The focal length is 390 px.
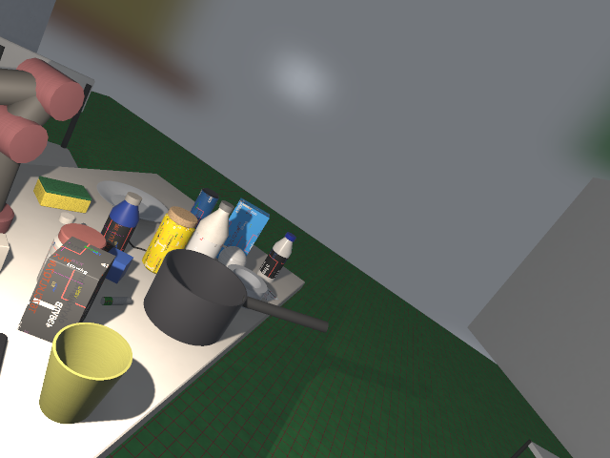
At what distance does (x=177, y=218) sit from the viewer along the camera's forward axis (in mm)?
757

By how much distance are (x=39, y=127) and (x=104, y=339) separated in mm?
358

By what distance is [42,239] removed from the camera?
2.200 ft

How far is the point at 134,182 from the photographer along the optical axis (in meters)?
1.176

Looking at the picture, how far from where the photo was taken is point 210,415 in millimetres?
1589

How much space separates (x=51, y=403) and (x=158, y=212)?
70.9 centimetres

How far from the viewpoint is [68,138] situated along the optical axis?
1.920 metres

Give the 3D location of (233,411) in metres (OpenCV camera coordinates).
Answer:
(-0.320, 0.806, 1.688)

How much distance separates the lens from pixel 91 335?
17.94 inches

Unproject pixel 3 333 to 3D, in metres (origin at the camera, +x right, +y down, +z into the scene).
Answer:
(-0.378, 0.131, 0.451)

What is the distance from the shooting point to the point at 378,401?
2.506 m

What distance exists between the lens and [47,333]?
1.605ft

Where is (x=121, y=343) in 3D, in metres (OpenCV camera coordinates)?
(-0.229, 0.141, 0.461)

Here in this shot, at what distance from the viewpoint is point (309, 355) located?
250.0 cm
